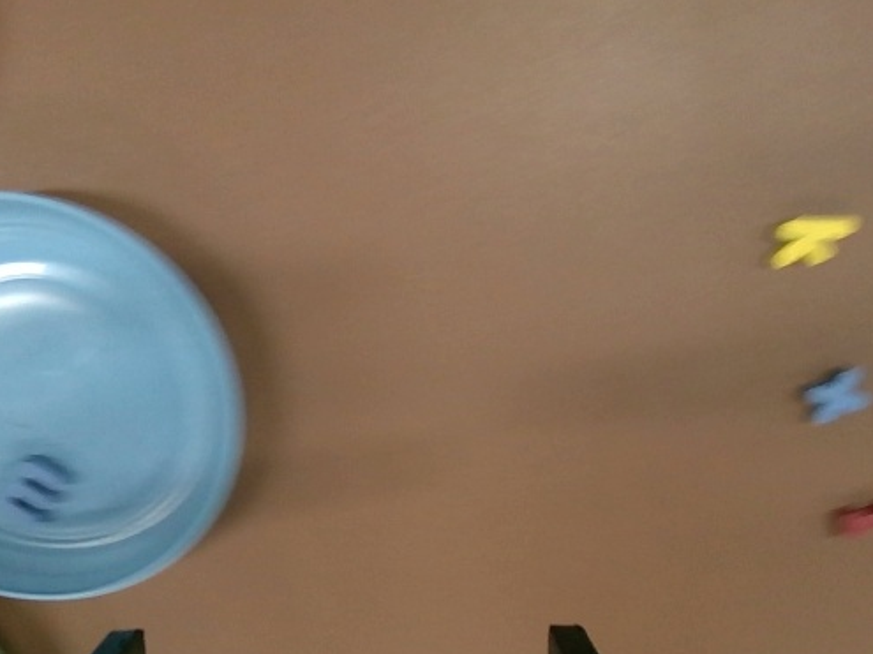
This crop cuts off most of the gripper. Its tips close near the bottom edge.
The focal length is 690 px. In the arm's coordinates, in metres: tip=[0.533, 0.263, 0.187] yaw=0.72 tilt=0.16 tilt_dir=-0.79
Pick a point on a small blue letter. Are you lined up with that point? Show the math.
Small blue letter: pixel (838, 393)
Going straight down, the gripper lands at: (362, 405)
Offset right in the image ≈ 0.245 m
Offset up in the image ≈ 0.002 m
Image right, in the arm's axes = (cos(yaw), sin(yaw)) = (cos(0.72), sin(0.72)) = (0.752, 0.659)
Image up, in the arm's axes = (-sin(yaw), cos(yaw)) = (-0.659, 0.752)
Move = offset right · image right + offset up · image up = 0.245 · (0.752, 0.659) + 0.002 · (-0.659, 0.752) = (0.183, 0.163) m
Goal = tip + move = (0.533, 0.263) + (0.183, 0.163) = (0.716, 0.426) m
Distance to move = √(0.183² + 0.163²) = 0.245 m
Lined up (within 0.02 m)? 0.245 ≥ 0.02, so no
